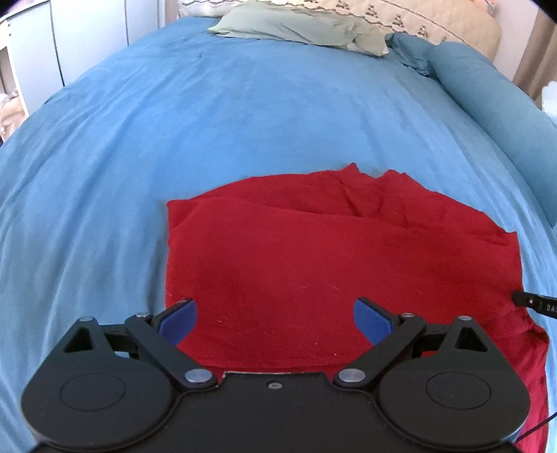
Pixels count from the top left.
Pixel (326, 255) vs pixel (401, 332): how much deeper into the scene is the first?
The gap is 0.139 m.
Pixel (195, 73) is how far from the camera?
Looks like 0.429 m.
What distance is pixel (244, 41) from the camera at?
The camera is 0.627 m from pixel (244, 41).
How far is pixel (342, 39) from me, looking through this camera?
Maybe 0.690 m.
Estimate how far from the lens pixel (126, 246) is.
Looks like 0.203 m.
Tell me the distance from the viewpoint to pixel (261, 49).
0.574 m or so.
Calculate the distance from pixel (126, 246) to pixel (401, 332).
Estimated: 0.219 m.
